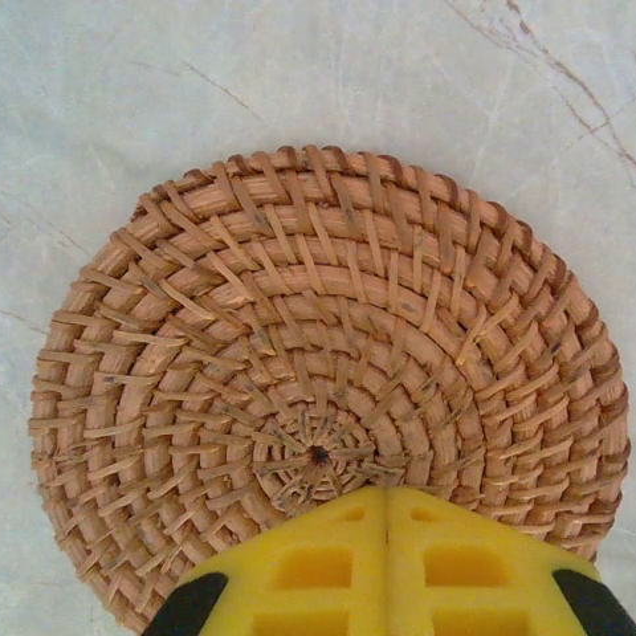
gripper close to the round wicker coaster at pixel (309, 323): should it move right or left to back off?
=> right
In the camera frame, which vertical direction should the end effector take to move away from the round wicker coaster at pixel (309, 323): up or down?
=> down
